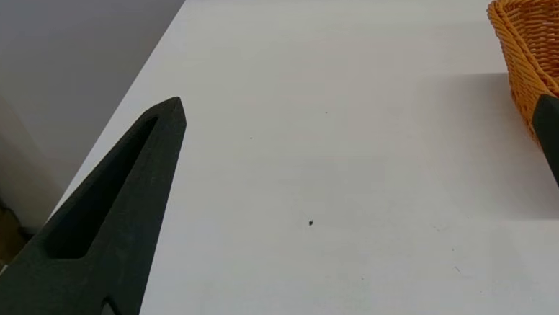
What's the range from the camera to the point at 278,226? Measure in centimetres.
37.1 cm
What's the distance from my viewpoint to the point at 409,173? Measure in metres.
0.396 m
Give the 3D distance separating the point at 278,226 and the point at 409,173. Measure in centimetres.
12.3 cm
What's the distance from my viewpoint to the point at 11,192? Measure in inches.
45.8 in
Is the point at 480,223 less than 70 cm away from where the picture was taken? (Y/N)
Y
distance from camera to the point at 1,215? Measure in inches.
46.7 in
